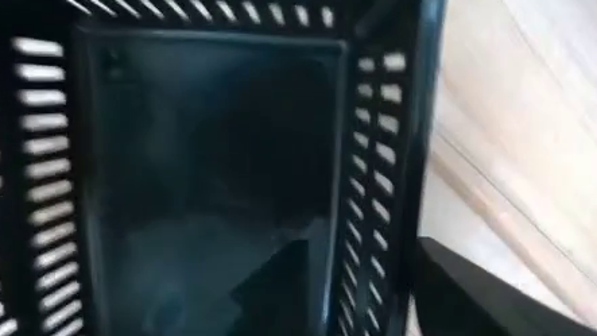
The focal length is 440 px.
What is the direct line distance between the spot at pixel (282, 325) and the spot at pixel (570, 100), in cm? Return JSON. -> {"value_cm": 13.3}
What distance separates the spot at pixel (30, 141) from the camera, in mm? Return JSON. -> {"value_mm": 131}
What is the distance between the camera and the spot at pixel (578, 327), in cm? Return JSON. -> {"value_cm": 6.0}
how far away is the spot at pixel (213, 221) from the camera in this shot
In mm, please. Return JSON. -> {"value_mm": 156}
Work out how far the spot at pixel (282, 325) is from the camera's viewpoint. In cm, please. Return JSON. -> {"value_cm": 6.9}
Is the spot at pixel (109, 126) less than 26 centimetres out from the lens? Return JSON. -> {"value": true}
